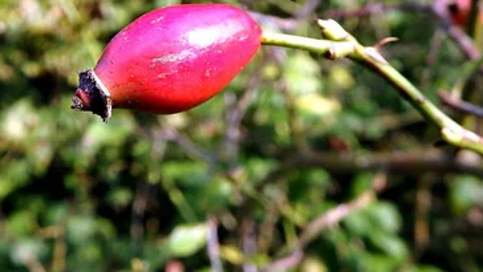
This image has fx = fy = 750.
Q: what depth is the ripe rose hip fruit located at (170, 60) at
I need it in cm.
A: 9.5 cm.
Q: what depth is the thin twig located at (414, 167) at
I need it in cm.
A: 18.1 cm.
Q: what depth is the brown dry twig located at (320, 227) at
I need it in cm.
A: 17.7 cm.
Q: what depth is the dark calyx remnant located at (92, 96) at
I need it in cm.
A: 9.8 cm.
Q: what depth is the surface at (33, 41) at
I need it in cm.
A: 20.3 cm.
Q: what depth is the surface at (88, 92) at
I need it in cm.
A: 9.8 cm.
